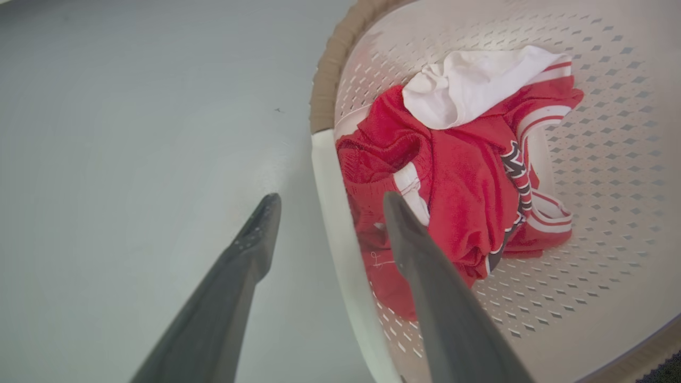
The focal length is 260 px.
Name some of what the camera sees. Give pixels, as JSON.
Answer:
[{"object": "white handles", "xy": [340, 240]}]

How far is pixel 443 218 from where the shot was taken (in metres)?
0.19

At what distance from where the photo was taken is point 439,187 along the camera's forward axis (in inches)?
7.47

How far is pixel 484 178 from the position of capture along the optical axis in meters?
0.19

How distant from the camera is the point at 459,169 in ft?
0.64

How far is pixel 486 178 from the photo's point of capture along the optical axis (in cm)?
19.3
